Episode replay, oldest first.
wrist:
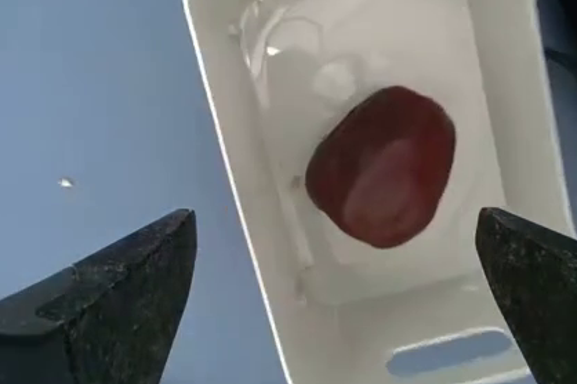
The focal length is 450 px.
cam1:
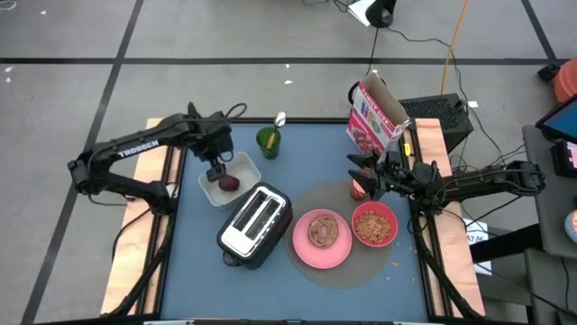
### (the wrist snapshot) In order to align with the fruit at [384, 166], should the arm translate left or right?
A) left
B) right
B

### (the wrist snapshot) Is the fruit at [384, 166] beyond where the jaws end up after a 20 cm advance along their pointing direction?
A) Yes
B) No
B

